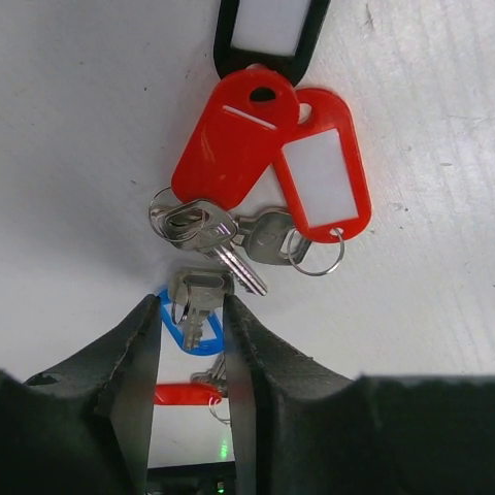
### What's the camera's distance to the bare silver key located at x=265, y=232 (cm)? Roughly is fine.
About 13 centimeters

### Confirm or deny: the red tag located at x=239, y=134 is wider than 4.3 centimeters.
No

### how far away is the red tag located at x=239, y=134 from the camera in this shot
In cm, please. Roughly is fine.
About 10 centimeters

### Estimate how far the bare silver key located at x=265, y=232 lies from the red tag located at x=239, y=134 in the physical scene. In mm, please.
About 39 millimeters

